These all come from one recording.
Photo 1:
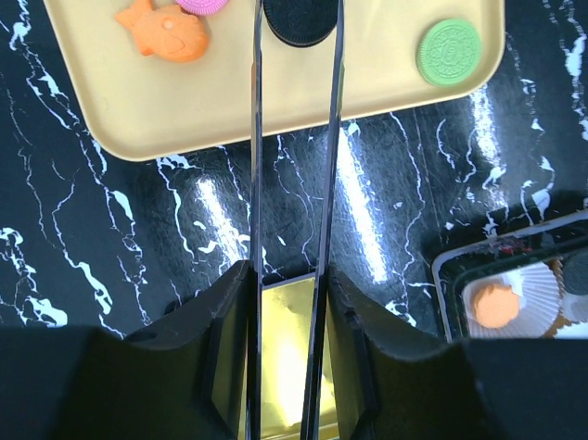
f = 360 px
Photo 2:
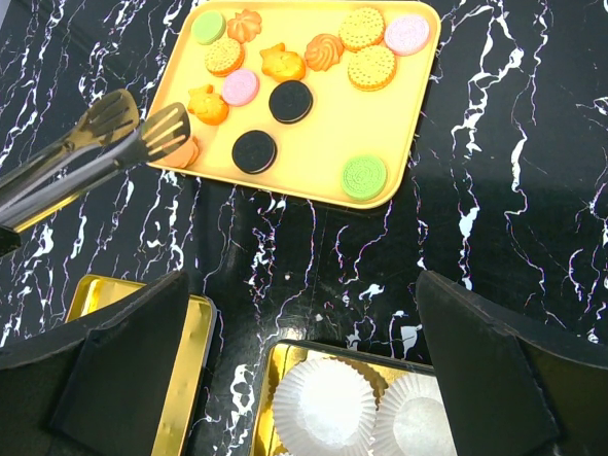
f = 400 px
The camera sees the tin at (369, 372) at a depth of 0.32 m.
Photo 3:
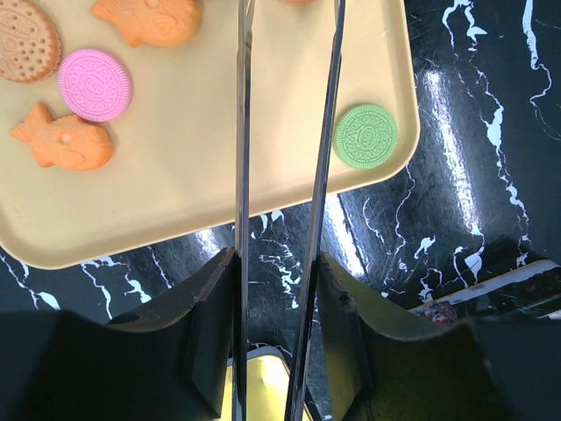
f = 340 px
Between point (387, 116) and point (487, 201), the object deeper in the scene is point (487, 201).
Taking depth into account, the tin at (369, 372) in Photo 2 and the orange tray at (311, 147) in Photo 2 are 0.22 m apart.
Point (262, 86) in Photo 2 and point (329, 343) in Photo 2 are 0.28 m apart.
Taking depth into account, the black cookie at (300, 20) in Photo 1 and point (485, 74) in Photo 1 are 0.16 m apart.
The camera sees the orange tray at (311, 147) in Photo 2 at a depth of 0.41 m.
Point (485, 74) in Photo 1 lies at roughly 0.26 m from the camera.
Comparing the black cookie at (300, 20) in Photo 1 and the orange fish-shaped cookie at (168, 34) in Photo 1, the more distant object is the orange fish-shaped cookie.
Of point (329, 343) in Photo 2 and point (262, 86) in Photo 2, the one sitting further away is point (262, 86) in Photo 2.
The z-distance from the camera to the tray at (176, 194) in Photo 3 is 0.25 m.
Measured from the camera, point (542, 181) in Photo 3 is 0.27 m away.
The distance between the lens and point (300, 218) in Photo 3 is 0.26 m.
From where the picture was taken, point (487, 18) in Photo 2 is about 0.39 m away.
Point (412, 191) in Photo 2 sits 0.37 m from the camera.
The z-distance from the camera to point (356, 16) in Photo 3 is 0.22 m.
